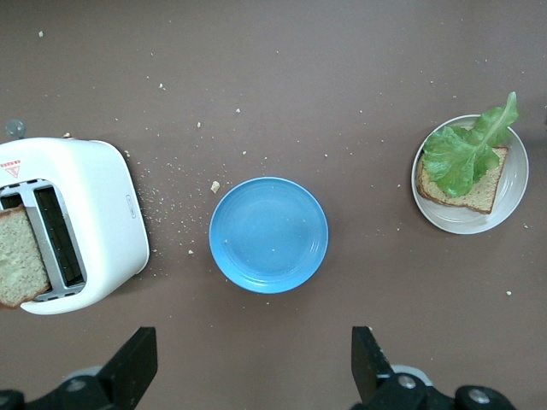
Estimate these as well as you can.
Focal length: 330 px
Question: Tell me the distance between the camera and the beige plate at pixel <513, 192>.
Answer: 557 millimeters

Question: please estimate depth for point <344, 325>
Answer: 599 millimeters

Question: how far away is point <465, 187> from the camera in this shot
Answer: 518 millimeters

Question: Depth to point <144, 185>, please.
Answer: 557 millimeters

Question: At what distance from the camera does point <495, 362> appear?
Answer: 613 millimeters

